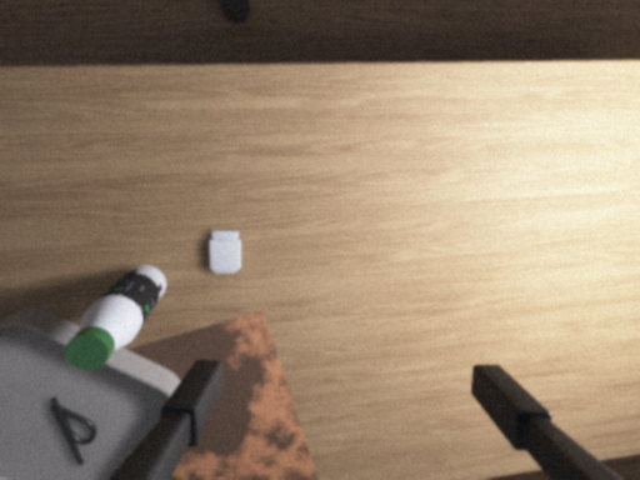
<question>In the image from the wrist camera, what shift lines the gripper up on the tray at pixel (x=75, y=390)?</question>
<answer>28.6 centimeters left and 16.3 centimeters down, roughly.</answer>
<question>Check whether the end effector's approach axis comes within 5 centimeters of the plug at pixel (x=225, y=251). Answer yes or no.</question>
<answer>no</answer>
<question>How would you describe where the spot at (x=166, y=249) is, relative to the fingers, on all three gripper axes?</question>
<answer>Travel 17.2 centimeters left, 0.1 centimeters up and 28.0 centimeters forward.</answer>
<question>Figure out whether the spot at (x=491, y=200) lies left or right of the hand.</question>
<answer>Hmm, right.</answer>
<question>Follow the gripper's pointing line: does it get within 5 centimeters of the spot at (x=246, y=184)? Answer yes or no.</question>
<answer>no</answer>
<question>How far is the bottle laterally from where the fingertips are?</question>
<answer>Probably 17.3 centimeters left.</answer>
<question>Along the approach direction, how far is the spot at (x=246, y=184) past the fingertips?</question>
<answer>Roughly 28.1 centimeters ahead of the tips.</answer>
